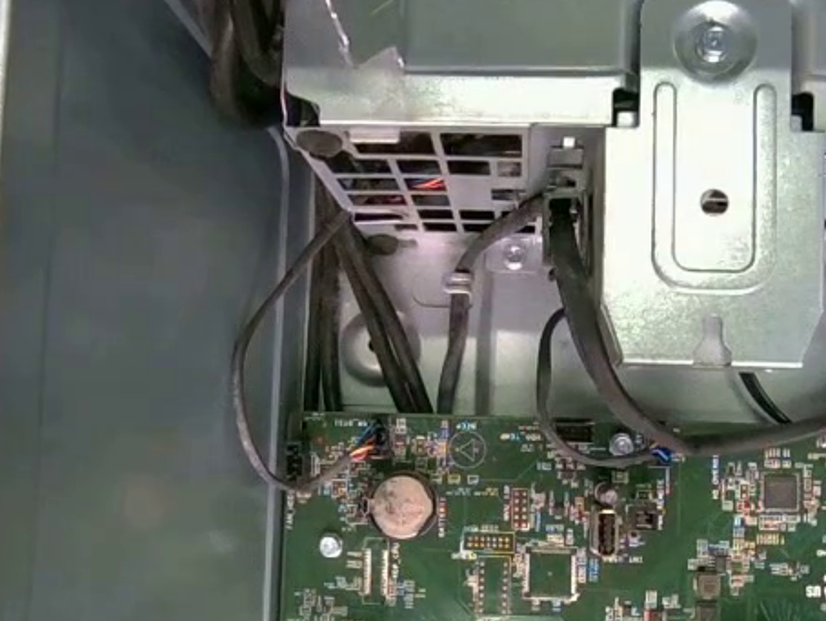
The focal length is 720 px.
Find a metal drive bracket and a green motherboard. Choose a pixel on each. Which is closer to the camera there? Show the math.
Metal drive bracket: at (710, 195), depth ~ 15.8 cm
Green motherboard: at (786, 620), depth ~ 23.1 cm
Depths: 15.8 < 23.1
Answer: metal drive bracket
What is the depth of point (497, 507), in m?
0.236
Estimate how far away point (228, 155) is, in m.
0.193
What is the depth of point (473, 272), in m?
0.254
